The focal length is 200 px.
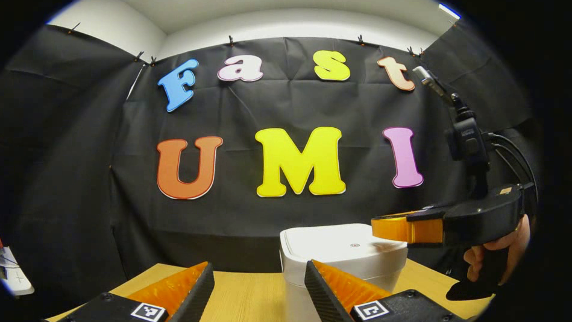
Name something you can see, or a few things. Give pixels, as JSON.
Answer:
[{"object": "ceiling light", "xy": [448, 10]}]

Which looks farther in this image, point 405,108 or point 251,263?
point 405,108

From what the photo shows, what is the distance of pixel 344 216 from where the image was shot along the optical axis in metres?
0.650

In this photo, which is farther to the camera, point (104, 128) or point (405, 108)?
point (405, 108)

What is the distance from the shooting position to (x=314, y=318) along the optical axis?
17.3 cm

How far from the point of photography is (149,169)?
24.59 inches

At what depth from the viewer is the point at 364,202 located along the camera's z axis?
26.14 inches

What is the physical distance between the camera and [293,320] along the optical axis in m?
0.183

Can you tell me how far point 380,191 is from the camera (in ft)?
2.214

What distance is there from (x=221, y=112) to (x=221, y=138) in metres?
0.134

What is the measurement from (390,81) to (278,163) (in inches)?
29.68

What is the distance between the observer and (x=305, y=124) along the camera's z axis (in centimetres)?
71.5

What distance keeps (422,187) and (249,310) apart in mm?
817

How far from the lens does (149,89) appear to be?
2.364 ft

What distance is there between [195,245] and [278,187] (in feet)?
1.269

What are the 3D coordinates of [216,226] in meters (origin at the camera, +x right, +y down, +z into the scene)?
(-0.239, 0.255, 0.600)

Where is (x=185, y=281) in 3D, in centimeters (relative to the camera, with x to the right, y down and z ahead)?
(-6.4, 8.7, 8.9)
